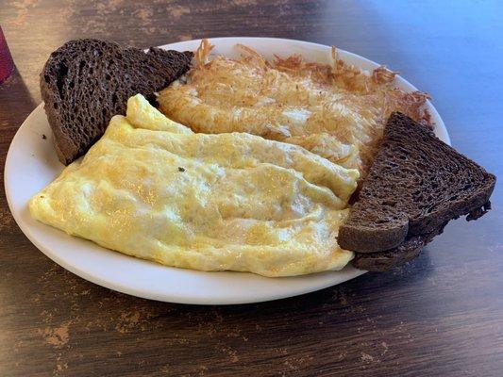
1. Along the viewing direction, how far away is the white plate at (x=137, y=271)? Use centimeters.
42.3 cm
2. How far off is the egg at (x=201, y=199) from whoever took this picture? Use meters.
0.450 m
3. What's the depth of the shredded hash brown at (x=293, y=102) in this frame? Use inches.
21.8 in
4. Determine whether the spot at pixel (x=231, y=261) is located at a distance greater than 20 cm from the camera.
yes
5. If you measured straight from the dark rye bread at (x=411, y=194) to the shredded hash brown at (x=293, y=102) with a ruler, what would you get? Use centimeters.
13.5 cm
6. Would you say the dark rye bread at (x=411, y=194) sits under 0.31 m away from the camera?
no
